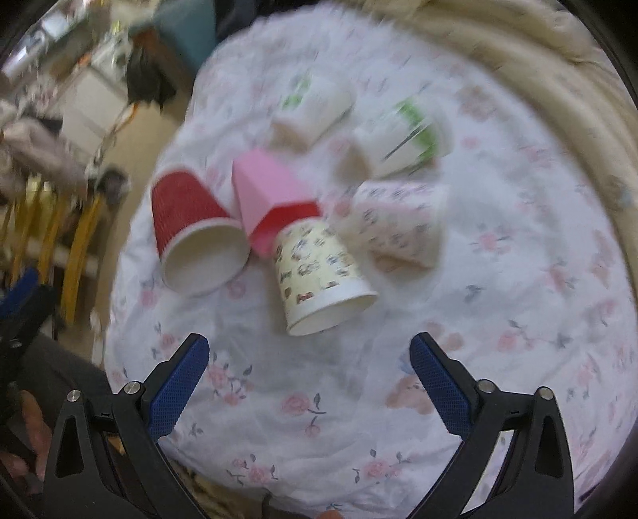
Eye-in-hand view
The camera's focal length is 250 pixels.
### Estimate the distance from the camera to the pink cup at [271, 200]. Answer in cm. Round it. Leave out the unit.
17

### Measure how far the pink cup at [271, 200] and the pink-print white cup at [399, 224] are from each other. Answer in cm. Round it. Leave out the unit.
9

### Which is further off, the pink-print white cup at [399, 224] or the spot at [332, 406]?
spot at [332, 406]

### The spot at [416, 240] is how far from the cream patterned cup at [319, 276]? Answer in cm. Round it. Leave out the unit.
7

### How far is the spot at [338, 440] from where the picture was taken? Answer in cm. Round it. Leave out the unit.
17

